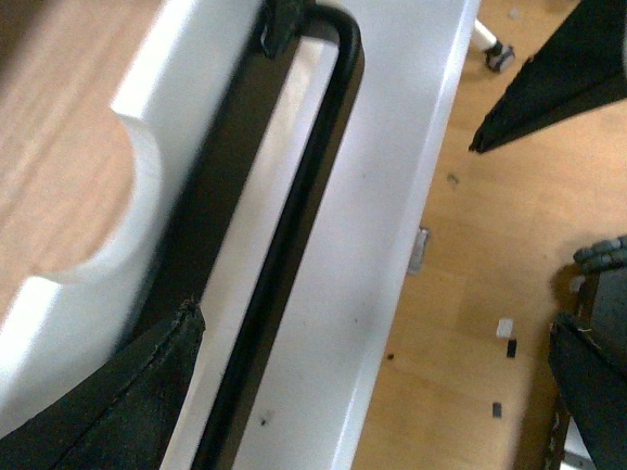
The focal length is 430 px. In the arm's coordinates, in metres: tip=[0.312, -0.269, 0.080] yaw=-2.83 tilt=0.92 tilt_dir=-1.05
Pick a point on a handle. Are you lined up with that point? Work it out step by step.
Handle: pixel (292, 220)
Where the gripper would land if it went straight down: (434, 374)
Error right in the image ≈ -0.022 m
Error up in the image ≈ 0.026 m
Image right, in the arm's axes = (cos(yaw), sin(yaw)) = (cos(-2.83), sin(-2.83)) = (-0.952, -0.307)
Image up, in the arm's axes = (-sin(yaw), cos(yaw)) = (0.307, -0.952)
Move = error right · image right + error up · image up = -0.022 · (-0.952, -0.307) + 0.026 · (0.307, -0.952) = (0.029, -0.018) m
Target = tip + move = (0.312, -0.269) + (0.029, -0.018) = (0.341, -0.287) m
Length of the move = √(0.029² + (-0.018)²) = 0.034 m
Lined up (within 0.02 m)? 0.034 ≥ 0.02, so no
